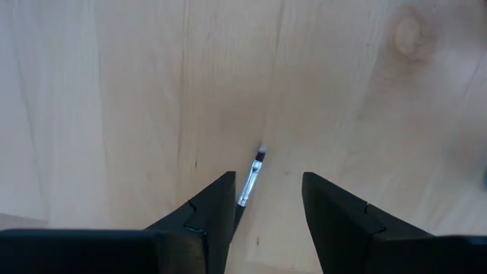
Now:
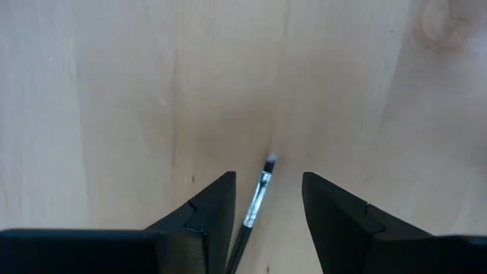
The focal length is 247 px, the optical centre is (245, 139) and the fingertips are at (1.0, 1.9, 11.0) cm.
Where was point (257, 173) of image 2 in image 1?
[250, 161]
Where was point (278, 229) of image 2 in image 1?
[267, 208]
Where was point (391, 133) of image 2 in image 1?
[366, 132]
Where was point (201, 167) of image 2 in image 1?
[202, 155]
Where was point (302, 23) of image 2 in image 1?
[292, 34]
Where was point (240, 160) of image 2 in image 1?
[236, 150]
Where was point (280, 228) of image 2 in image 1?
[269, 207]
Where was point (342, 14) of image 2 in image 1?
[325, 29]
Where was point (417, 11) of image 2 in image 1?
[390, 28]
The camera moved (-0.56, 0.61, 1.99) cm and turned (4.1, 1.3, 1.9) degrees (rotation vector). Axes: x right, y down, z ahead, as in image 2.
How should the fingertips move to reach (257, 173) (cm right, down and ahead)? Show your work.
Same point in image 1: (250, 161)
Lens distortion: small
Corrected for the turn = (250, 161) rotated by (-4.1, -1.3, -1.9) degrees = (245, 179)
Shift in x = 245 - 257 = -12 px
Pixels from centre = 245 - 245 = 0 px
Depth = (focal length * move right - pixels from centre * move ahead) / shift = (247 * (-0.56) - 0 * 1.99) / (-12) = (-138.32 - 0) / (-12) = -138.32 / (-12) = 11.5 cm
Right of the camera = (x - centre x) * depth / focal length = (257 - 245) * 11.5 / 247 = 0.6 cm
Down from the camera = (y - centre y) * depth / focal length = (173 - 139) * 11.5 / 247 = 1.6 cm
From the fingertips = (right, down, depth) - fingertips = (0.6, 1.6, 11.5) - (1.0, 1.9, 11.0) = (-0.4, -0.3, 0.5) cm
Between the fingers? maybe
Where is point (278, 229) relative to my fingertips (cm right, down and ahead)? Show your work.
Same point in image 1: (267, 208)
Lens distortion: small
Corrected for the turn = (267, 208) rotated by (-4.1, -1.3, -1.9) degrees = (264, 227)
Shift in x = 264 - 278 = -14 px
Pixels from centre = 264 - 245 = 19 px
Depth = (focal length * move right - pixels from centre * move ahead) / shift = (247 * (-0.56) - 19 * 1.99) / (-14) = (-138.32 - 37.81) / (-14) = -176.13 / (-14) = 12.6 cm
Right of the camera = (x - centre x) * depth / focal length = (278 - 245) * 12.6 / 247 = 1.7 cm
Down from the camera = (y - centre y) * depth / focal length = (229 - 139) * 12.6 / 247 = 4.6 cm
From the fingertips = (right, down, depth) - fingertips = (1.7, 4.6, 12.6) - (1.0, 1.9, 11.0) = (0.7, 2.7, 1.6) cm
Between the fingers? no
